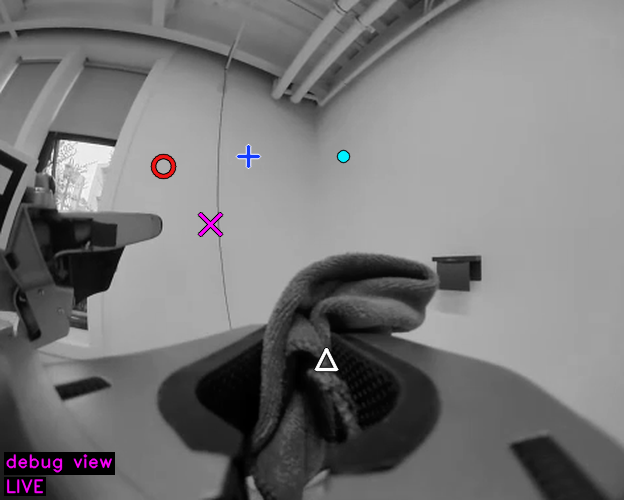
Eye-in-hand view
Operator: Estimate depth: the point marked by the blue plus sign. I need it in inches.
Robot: 54.5 inches
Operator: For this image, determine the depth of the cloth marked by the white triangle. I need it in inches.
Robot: 3.5 inches
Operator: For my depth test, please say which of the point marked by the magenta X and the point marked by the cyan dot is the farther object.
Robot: The point marked by the cyan dot
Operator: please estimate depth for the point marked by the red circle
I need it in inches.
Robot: 40.7 inches
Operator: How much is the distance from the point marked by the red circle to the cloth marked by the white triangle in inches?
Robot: 58.3 inches
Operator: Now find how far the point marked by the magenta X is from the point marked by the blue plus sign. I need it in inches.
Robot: 24.2 inches
